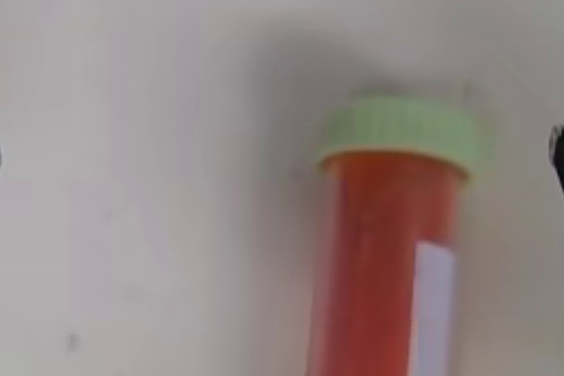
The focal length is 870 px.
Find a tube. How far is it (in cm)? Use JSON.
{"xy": [383, 318], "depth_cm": 17.2}
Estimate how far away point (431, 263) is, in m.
0.175
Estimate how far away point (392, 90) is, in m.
0.209
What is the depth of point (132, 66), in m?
0.224
